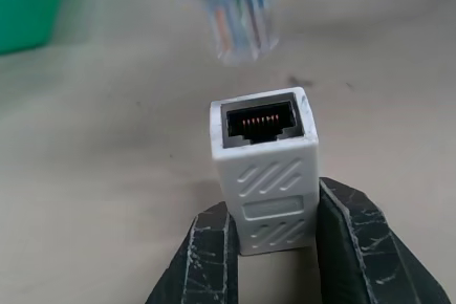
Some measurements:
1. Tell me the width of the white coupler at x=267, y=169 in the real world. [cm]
1.9 centimeters
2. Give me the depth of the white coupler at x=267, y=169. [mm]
82 millimeters
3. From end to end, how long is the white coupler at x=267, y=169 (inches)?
1.4 inches
